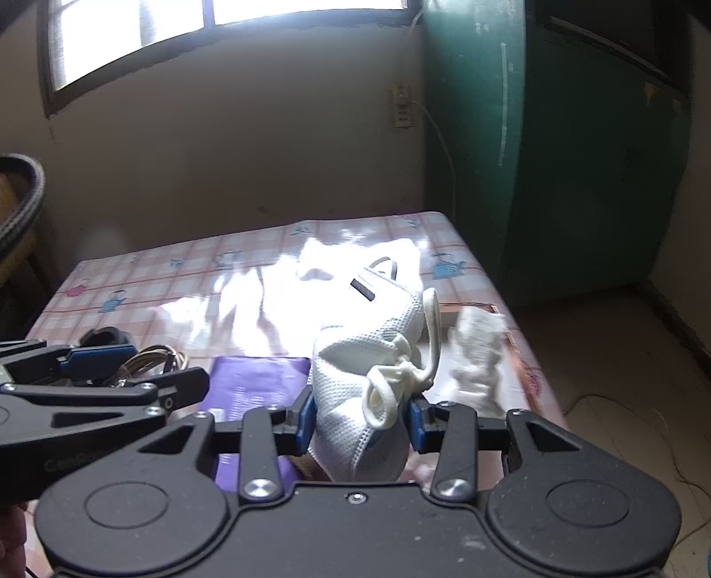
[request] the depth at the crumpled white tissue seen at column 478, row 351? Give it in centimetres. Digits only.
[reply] 23.7
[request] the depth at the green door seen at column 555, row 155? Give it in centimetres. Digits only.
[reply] 57.3
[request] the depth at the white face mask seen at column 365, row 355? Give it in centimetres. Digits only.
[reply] 12.0
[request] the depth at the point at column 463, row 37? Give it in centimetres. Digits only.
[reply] 59.1
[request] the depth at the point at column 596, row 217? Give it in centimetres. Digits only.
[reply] 69.0
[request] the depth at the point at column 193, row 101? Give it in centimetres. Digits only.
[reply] 82.3
